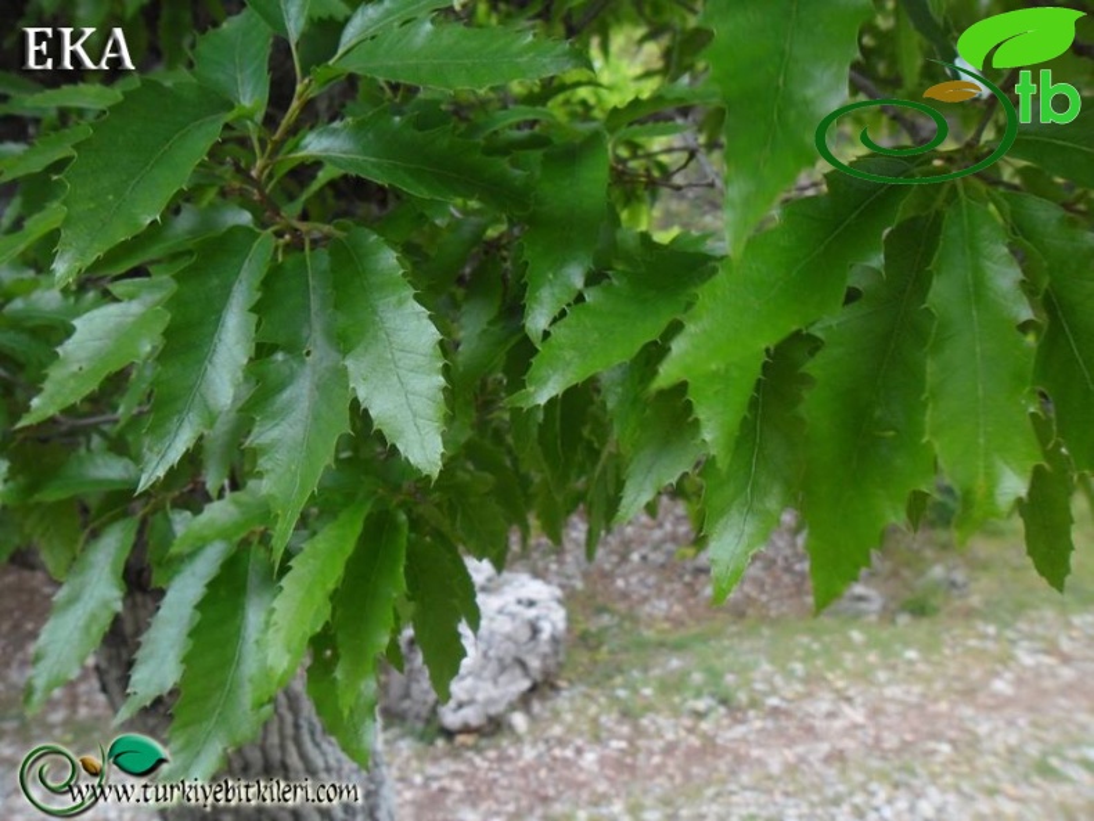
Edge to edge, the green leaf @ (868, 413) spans 3.1 cm.
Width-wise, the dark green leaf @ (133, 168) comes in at 2.8 cm.
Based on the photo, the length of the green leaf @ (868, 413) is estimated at 10.1 cm.
